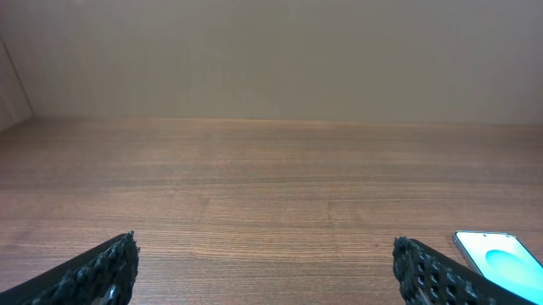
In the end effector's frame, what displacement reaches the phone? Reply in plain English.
From the current fingertip position, the phone is reached by moving 0.248 m right, 0.160 m down and 0.150 m forward.
